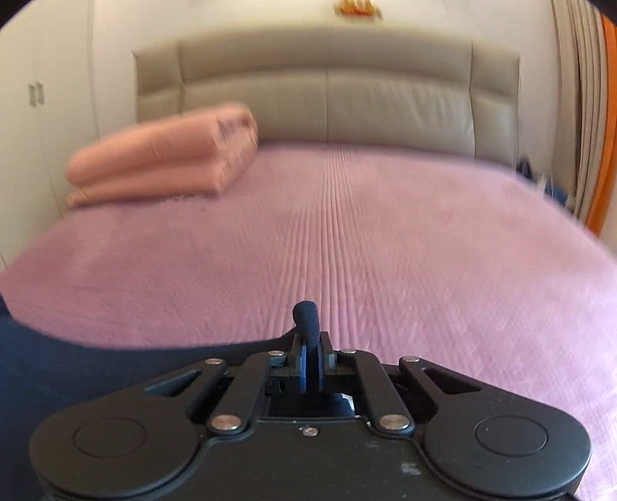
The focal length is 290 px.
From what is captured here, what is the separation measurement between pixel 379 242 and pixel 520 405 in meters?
0.461

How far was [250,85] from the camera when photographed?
3.456 feet

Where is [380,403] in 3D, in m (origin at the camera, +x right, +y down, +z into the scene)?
(0.016, 0.032, 0.062)

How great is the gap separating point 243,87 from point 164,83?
0.425m

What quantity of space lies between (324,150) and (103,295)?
100.1cm

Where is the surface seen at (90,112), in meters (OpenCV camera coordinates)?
(-1.495, -1.051, 1.258)

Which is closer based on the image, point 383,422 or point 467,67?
point 383,422

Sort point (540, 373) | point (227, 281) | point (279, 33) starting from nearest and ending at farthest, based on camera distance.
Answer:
1. point (540, 373)
2. point (227, 281)
3. point (279, 33)

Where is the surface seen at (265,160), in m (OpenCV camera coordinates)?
(-0.179, -0.404, 1.003)

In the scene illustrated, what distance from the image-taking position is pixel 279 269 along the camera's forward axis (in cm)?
43.8

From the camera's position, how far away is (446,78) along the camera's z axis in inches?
39.83

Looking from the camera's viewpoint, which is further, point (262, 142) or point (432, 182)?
point (262, 142)

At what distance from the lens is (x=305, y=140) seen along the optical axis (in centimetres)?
113.5

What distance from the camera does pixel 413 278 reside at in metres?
0.413

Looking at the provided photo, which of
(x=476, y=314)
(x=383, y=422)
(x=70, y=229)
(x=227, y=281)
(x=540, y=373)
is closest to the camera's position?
(x=383, y=422)

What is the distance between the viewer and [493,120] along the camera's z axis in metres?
1.068

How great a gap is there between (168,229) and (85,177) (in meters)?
0.485

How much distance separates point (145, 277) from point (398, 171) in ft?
2.611

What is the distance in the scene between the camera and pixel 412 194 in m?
0.710

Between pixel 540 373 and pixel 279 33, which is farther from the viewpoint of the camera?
pixel 279 33

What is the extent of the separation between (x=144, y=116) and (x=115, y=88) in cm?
55.6

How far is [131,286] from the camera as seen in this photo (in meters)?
0.406

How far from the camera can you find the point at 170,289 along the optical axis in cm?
40.1
